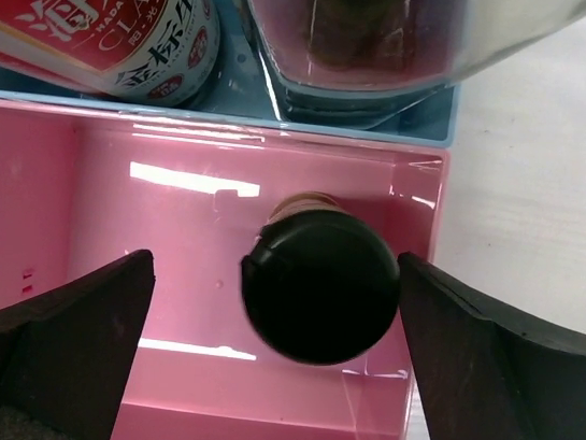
How wide do my fingers need to spread to hold the short black-capped jar? Measure in inches. Reply in plain English.
I'd estimate 1.6 in.

Camera distance of the red-labelled bottle? Measure in inches. Reply in plain English.
3.7 in from the camera.

